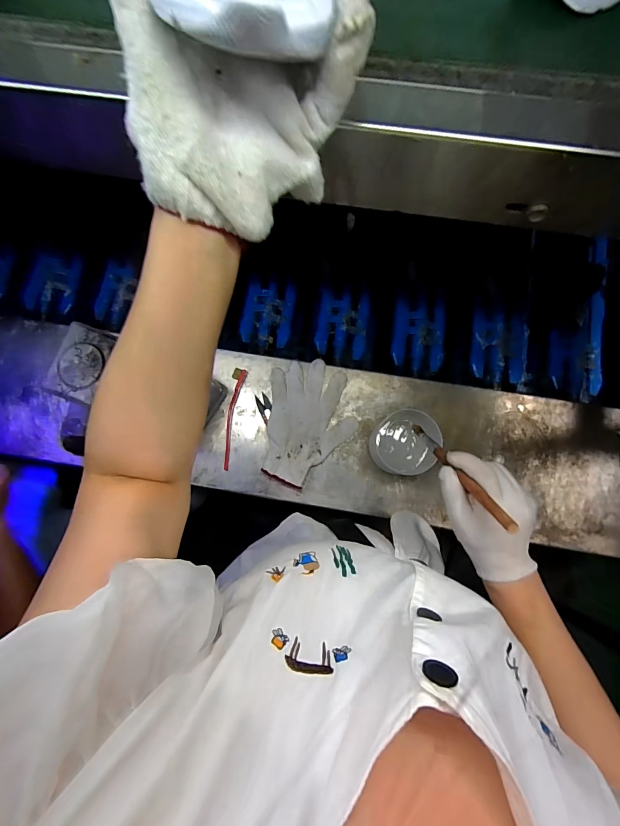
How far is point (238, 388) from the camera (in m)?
0.58
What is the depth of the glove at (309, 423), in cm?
58.3
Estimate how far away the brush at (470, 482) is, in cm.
36.9
